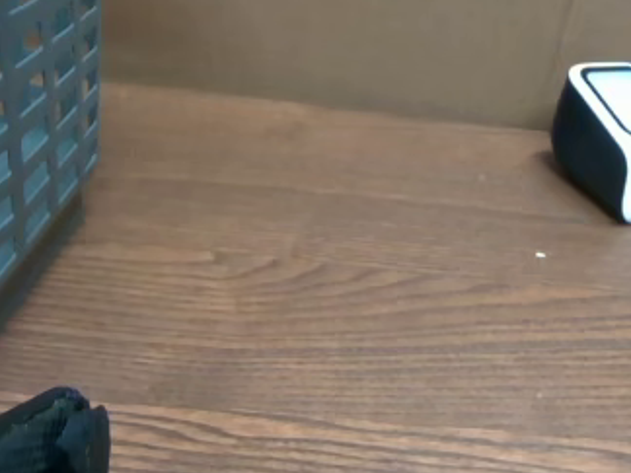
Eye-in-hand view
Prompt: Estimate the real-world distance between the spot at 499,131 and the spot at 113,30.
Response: 383 mm

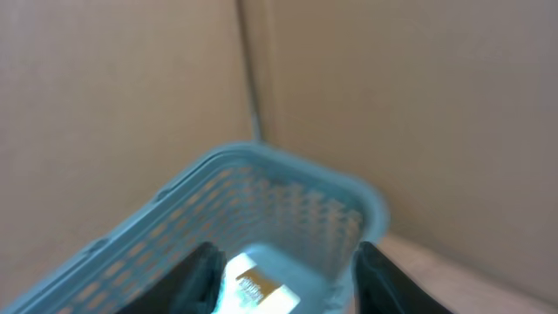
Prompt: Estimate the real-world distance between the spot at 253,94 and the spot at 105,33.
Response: 361 mm

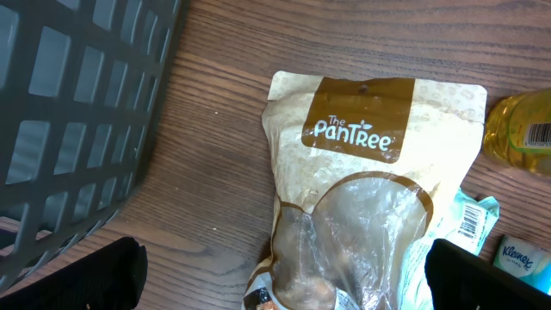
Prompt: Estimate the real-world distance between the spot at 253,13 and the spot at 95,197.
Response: 189 mm

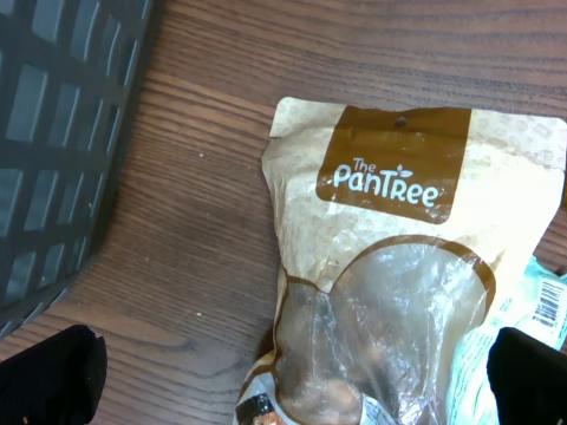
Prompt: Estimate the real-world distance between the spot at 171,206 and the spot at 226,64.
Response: 99 mm

